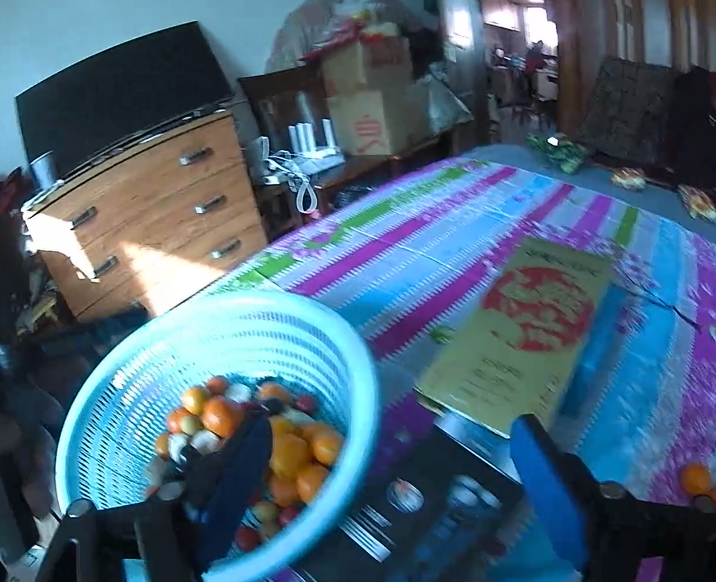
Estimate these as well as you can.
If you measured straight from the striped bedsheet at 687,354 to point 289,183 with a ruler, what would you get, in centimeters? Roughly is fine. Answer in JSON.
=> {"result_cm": 137}
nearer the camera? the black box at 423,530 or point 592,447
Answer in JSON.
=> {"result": "black box at 423,530"}
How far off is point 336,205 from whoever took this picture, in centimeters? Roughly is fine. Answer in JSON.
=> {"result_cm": 147}
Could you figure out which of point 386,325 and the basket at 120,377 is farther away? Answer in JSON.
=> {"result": "point 386,325"}
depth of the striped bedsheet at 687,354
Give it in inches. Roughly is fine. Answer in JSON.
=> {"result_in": 14}
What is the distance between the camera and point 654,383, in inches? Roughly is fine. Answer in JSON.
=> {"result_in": 13}
